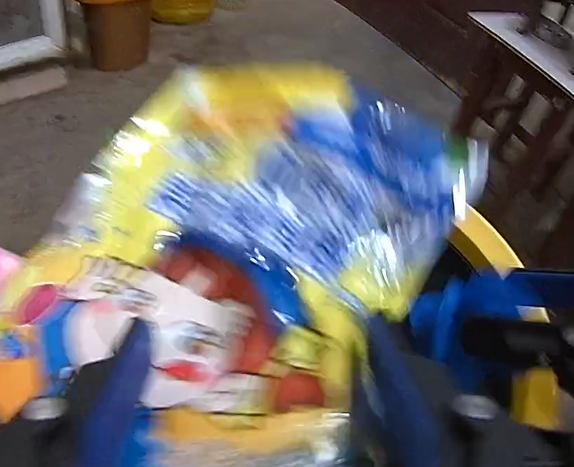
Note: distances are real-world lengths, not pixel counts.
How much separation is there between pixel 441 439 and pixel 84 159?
102.1 cm

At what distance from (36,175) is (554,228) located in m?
1.212

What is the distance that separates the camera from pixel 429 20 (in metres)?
1.376

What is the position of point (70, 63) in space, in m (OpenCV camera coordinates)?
(-0.627, -0.493, 1.077)

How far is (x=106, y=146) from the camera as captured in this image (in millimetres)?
972

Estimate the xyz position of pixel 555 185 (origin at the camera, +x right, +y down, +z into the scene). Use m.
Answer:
(0.821, -0.135, 1.134)

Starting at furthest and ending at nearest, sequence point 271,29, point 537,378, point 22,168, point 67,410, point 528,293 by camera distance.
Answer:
1. point 271,29
2. point 22,168
3. point 537,378
4. point 528,293
5. point 67,410

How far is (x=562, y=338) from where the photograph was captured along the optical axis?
0.119m

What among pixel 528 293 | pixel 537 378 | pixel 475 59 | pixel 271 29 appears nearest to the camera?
pixel 528 293

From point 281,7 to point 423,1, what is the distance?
0.601 m

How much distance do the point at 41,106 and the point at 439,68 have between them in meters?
1.331

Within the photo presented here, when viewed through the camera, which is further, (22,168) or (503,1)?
(503,1)

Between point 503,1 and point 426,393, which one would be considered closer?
point 426,393

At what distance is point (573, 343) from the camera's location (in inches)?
4.46

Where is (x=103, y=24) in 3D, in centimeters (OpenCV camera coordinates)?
(-51.7, -59.6, 105.4)

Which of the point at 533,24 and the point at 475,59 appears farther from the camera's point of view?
the point at 475,59

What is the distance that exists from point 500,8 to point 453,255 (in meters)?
1.216

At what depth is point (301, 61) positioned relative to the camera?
53.27 inches

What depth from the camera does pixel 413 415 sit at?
0.079m

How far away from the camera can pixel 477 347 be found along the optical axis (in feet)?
0.483

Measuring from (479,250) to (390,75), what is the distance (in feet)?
4.171

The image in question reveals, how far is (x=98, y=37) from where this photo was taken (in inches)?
42.79

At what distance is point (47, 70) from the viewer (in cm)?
104.3
